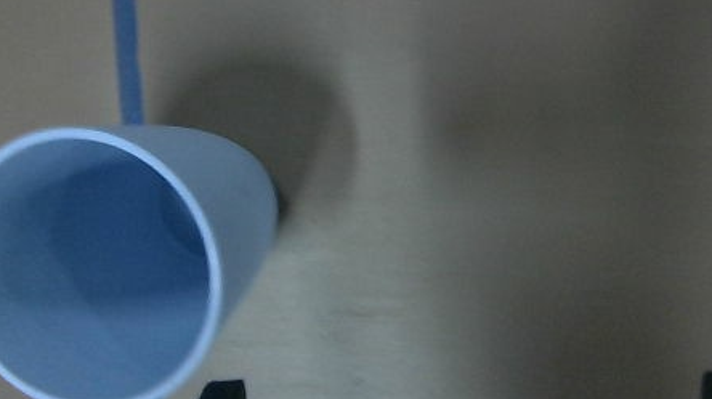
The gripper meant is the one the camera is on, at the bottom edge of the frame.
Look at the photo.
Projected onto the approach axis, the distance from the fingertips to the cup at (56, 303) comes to 0.08 m.
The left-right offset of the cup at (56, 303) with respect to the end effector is 0.13 m left.
